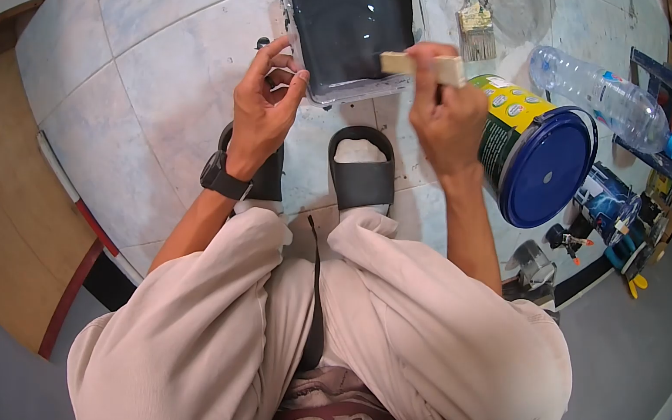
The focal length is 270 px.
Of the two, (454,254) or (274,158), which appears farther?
(274,158)

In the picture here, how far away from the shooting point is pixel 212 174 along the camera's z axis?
27.8 centimetres

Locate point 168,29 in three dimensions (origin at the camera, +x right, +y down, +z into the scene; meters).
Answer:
(-0.248, -0.260, 0.271)

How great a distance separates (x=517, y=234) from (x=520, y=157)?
522mm

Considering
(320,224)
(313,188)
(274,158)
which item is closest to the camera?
(274,158)

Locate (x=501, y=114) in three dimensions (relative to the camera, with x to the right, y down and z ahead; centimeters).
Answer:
(21.9, -12.1, 29.0)

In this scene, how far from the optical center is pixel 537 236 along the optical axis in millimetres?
676

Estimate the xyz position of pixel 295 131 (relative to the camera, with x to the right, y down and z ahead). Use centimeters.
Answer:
(-6.3, -12.2, 40.6)

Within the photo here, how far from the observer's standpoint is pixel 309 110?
38.9 cm

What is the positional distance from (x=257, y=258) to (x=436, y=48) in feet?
0.881

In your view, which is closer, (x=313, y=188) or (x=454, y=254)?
(x=454, y=254)

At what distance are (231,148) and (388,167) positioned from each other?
0.803 ft

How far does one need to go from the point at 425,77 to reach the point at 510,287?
0.889m

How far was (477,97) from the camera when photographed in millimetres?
187

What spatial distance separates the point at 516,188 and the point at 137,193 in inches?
25.74

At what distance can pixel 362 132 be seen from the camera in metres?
0.409

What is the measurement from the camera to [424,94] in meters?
0.208

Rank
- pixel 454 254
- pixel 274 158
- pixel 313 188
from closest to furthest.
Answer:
pixel 454 254 → pixel 274 158 → pixel 313 188

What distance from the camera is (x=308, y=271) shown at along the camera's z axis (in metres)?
0.408

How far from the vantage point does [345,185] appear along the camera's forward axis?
1.421 ft

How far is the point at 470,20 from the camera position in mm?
293

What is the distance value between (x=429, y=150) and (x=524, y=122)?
15.0 centimetres

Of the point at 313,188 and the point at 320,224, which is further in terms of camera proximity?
the point at 320,224
